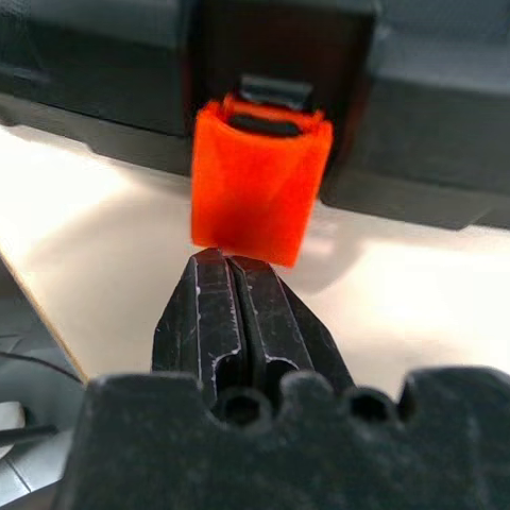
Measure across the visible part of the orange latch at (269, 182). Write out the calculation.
Real size ≈ 2.8 cm
Endpoints: (193, 169), (317, 191)
Apparent size = √((317 − 193)² + (191 − 169)²) = 126 px
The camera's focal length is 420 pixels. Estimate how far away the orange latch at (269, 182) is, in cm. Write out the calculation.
Depth = focal length × real size ÷ apparent size = 420 × 2.8 ÷ 126 = 9.3 cm
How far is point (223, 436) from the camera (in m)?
0.052
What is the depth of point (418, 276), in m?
0.117
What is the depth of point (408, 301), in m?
0.115
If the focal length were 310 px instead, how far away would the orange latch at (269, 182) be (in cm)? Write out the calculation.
Depth = focal length × real size ÷ apparent size = 310 × 2.8 ÷ 126 = 6.9 cm
